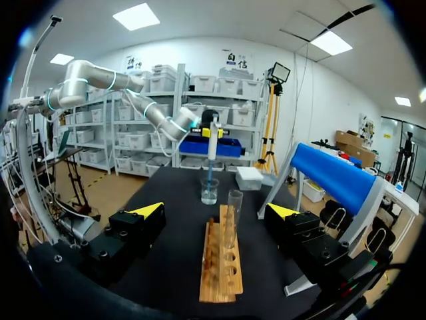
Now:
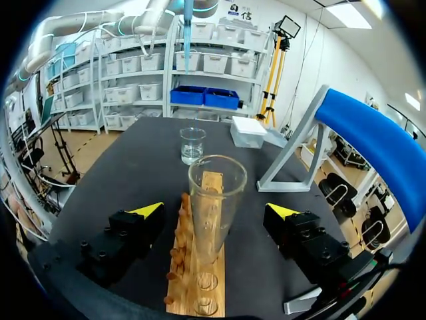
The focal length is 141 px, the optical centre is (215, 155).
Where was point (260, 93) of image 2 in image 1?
[260, 139]
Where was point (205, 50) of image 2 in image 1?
[208, 101]
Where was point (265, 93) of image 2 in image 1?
[265, 138]
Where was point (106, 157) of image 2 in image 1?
[140, 197]
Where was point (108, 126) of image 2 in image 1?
[118, 168]
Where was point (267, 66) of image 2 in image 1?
[264, 113]
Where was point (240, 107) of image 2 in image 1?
[243, 154]
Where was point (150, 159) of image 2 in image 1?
[177, 200]
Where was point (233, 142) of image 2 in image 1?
[238, 186]
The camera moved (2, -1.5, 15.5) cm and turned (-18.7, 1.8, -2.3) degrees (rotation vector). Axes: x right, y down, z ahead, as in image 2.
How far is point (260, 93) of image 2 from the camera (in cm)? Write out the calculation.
Same point in image 1: (260, 139)
Lens distortion: too large to triangulate
Depth ≈ 154.6 cm
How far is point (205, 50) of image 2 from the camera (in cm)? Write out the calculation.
Same point in image 1: (208, 101)
Lens distortion: too large to triangulate
Depth ≈ 159.0 cm
